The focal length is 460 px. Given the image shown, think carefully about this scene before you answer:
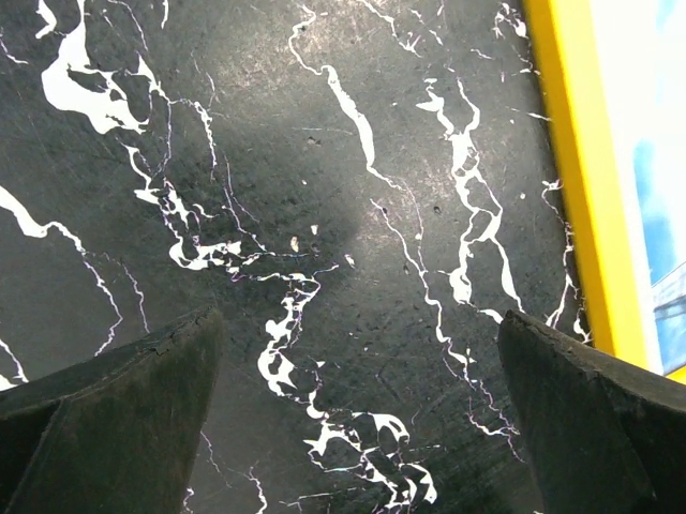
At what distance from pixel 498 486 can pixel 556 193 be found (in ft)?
0.62

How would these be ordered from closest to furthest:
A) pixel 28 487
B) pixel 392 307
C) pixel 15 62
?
pixel 28 487 < pixel 15 62 < pixel 392 307

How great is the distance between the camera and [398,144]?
221 millimetres

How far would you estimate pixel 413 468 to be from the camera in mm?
271

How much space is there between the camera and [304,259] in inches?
8.88

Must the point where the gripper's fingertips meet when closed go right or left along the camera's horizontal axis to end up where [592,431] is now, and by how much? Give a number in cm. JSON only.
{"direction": "right", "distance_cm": 4.3}

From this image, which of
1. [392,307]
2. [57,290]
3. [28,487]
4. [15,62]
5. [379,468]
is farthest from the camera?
[379,468]

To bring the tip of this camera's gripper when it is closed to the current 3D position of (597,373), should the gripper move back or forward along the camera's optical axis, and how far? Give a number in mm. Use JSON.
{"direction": "back", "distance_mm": 63}

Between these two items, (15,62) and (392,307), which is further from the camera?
(392,307)

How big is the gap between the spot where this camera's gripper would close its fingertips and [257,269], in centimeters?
8.7

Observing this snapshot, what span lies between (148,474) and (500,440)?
23.6 cm

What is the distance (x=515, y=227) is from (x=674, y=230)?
0.341ft

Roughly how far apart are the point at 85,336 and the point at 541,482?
0.20 m

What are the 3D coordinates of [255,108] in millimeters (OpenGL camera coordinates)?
(-38, 65, -204)

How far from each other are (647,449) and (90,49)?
0.716 feet

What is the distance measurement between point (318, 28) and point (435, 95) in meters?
0.06

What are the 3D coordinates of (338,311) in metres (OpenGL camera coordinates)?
(-0.002, -0.027, -0.236)

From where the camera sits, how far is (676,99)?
240 millimetres

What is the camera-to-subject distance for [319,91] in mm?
208

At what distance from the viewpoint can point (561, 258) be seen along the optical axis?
256mm

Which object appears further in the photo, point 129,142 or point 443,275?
point 443,275

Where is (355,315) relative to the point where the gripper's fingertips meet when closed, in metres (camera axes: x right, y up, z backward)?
(0.001, -0.011, -0.089)

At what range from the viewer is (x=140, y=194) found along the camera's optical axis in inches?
8.00

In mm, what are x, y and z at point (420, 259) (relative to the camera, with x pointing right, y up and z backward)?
(40, -1, -238)

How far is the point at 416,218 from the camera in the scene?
0.761ft

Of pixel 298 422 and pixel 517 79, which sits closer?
pixel 517 79

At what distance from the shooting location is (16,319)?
0.674ft
